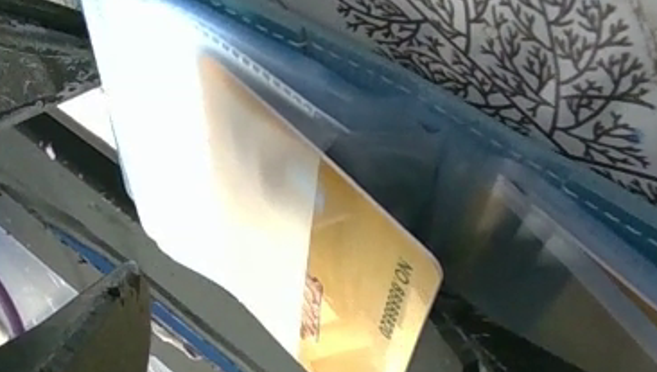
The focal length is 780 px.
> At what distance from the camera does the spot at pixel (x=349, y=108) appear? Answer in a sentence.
The distance between the lens and the spot at pixel (x=349, y=108) is 11.9 centimetres.
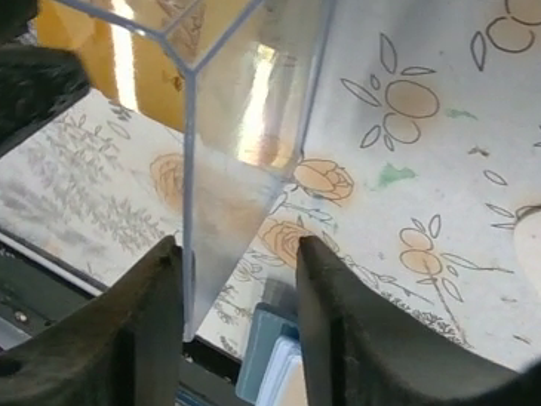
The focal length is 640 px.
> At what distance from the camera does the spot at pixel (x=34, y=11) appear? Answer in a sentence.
The distance between the lens and the spot at pixel (x=34, y=11) is 15.4 centimetres.
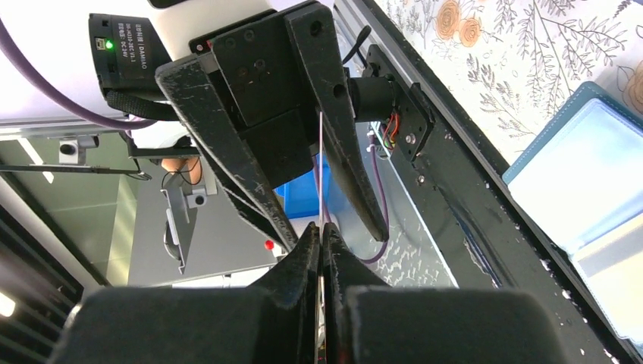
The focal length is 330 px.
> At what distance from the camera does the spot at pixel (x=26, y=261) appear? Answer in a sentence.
The distance between the lens and the spot at pixel (x=26, y=261) is 309.8 centimetres.
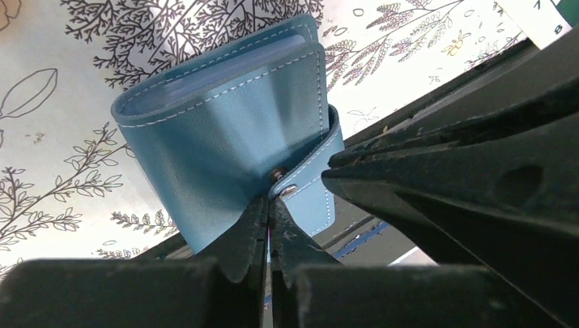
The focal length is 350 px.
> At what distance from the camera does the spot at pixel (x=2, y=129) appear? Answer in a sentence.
The distance between the lens and the spot at pixel (x=2, y=129) is 9.9 centimetres.
